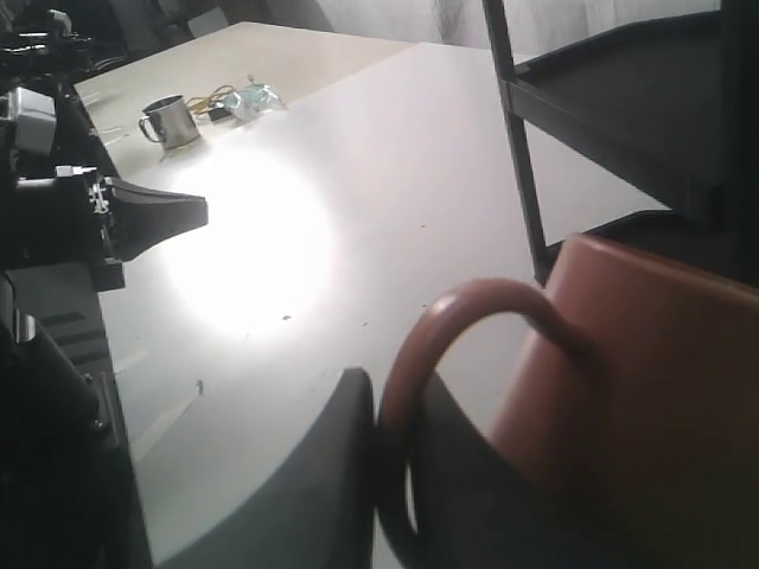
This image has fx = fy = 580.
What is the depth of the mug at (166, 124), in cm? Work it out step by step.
Physical size ~ 10.9 cm
Edges: (156, 101), (177, 146)
Apparent size = sqrt((177 - 156)**2 + (146 - 101)**2) = 50 px
Distance from the camera = focal length * physical size / apparent size = 580 * 10.9 / 50 = 126.4 cm
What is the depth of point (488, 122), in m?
0.860
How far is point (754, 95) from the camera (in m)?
0.202
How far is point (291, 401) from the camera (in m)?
0.473
